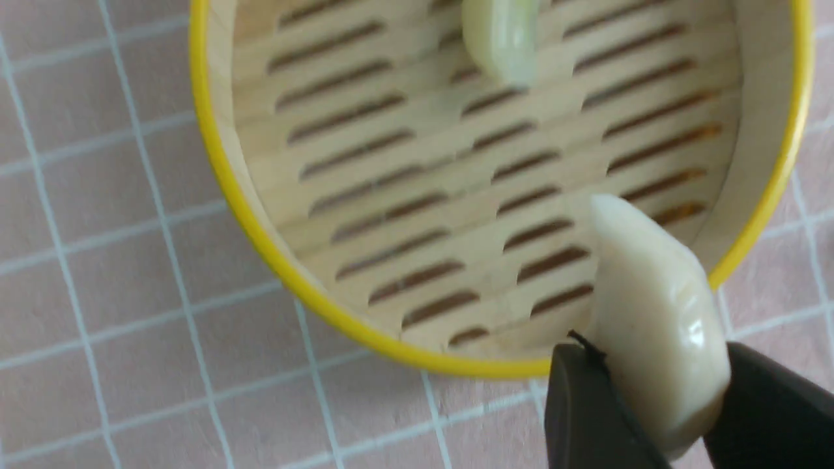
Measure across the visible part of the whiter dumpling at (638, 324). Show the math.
Real size: about 2.2 cm
Endpoints: (599, 348), (708, 284)
Size in the image = sqrt((708 - 599)^2 + (348 - 284)^2) = 126 px
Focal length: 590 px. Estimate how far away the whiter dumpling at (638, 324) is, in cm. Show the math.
Depth = focal length * real size / size in the image = 590 * 2.2 / 126 = 10.3 cm
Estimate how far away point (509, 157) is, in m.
0.241
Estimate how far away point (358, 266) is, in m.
0.241
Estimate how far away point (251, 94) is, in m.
0.232
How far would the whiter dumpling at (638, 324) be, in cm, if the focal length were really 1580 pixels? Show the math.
Depth = focal length * real size / size in the image = 1580 * 2.2 / 126 = 27.6 cm
